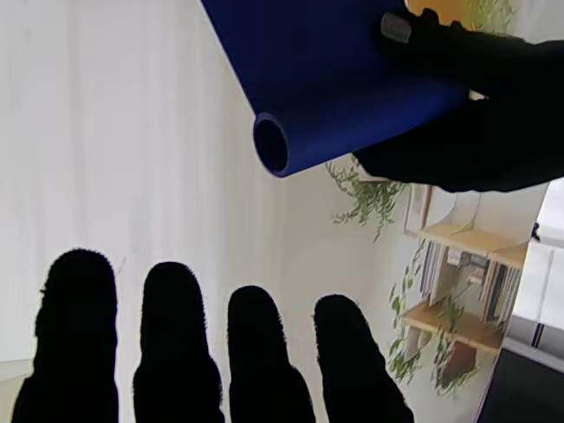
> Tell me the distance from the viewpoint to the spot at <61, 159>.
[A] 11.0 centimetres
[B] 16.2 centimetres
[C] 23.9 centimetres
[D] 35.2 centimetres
[D]
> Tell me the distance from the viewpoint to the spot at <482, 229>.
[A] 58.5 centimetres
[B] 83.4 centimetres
[B]
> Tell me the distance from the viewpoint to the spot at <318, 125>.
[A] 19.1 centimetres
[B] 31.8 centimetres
[A]
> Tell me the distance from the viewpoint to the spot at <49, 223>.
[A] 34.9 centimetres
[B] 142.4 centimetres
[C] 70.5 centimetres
[A]
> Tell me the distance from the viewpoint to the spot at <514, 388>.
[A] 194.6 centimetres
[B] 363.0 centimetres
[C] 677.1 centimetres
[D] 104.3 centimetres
[B]
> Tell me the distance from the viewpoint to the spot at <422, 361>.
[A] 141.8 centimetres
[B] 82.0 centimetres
[B]
